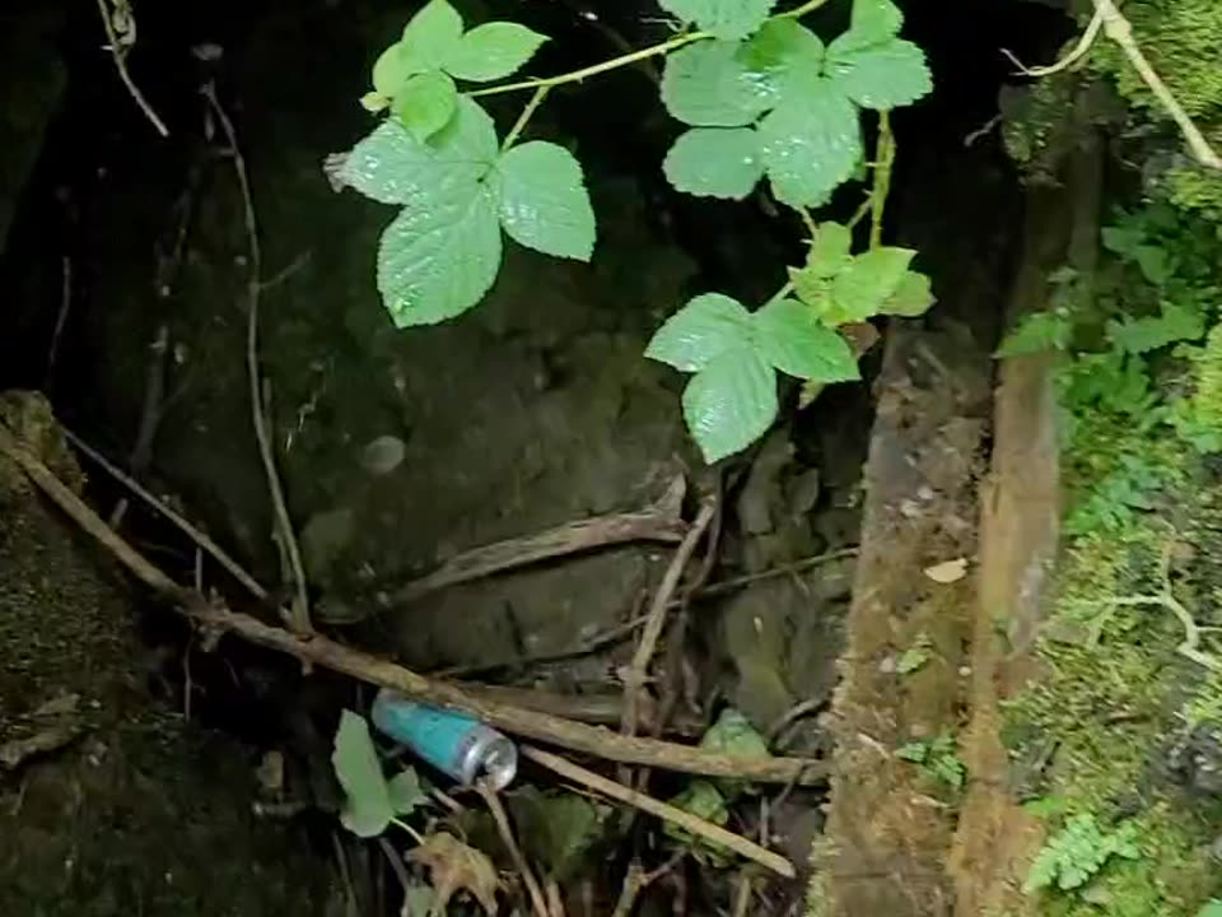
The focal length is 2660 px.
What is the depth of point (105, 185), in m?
2.378
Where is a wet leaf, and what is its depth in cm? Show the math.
Location: (441, 256)
Endpoints: (391, 319), (493, 192)
Size in pixels = √((493 - 391)² + (319 - 192)²) = 163 px
True size ≈ 9.3 cm
Depth = focal length · true size / size in pixels = 2660 · 9.3 / 163 = 151.8 cm
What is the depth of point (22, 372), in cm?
227.0
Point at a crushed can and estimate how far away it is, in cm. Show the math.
Location: (448, 739)
Endpoints: (373, 703), (516, 771)
Size in pixels = √((516 - 373)² + (771 - 703)²) = 158 px
True size ≈ 13.1 cm
Depth = focal length · true size / size in pixels = 2660 · 13.1 / 158 = 220.5 cm
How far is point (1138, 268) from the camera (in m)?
1.713
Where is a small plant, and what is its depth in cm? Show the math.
Location: (1080, 853)
Endpoints: (1024, 883), (1136, 828)
Size in pixels = √((1136 - 1024)² + (883 - 828)²) = 125 px
True size ≈ 7.5 cm
Depth = focal length · true size / size in pixels = 2660 · 7.5 / 125 = 159.6 cm
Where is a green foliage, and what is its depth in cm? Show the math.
Location: (745, 364)
Endpoints: (647, 355), (842, 336)
Size in pixels = √((842 - 647)² + (355 - 336)²) = 196 px
True size ≈ 11.5 cm
Depth = focal length · true size / size in pixels = 2660 · 11.5 / 196 = 156.1 cm
